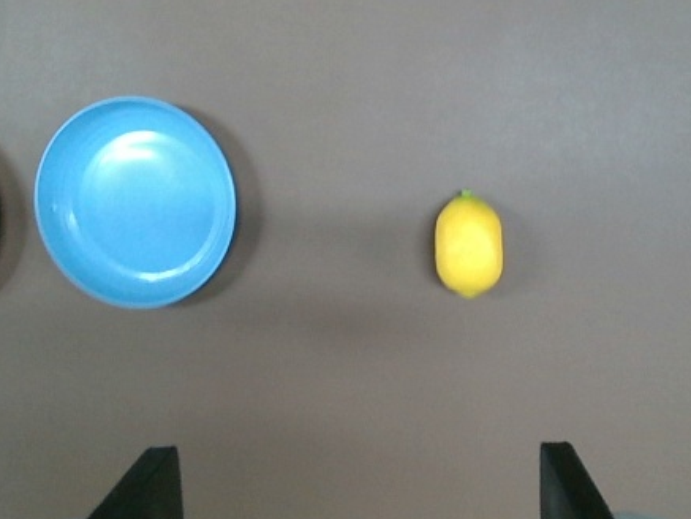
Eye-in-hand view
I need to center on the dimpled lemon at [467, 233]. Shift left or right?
right
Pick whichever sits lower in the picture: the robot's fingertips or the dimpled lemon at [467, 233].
the robot's fingertips
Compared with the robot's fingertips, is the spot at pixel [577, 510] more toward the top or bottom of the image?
bottom
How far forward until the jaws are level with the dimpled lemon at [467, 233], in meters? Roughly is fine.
0.34
